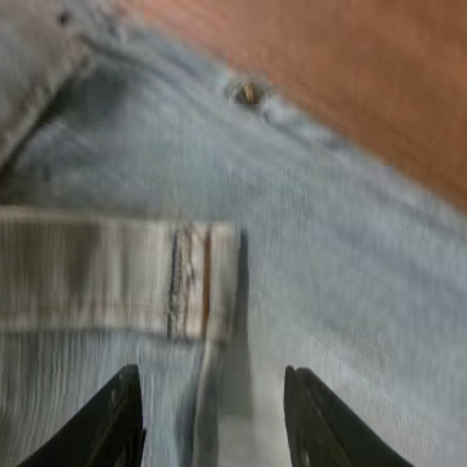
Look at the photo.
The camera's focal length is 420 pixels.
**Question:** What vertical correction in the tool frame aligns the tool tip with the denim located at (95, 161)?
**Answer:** 31 millimetres up

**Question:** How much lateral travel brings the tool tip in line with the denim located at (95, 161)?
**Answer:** 47 millimetres left

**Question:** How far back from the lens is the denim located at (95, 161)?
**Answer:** roughly 154 millimetres

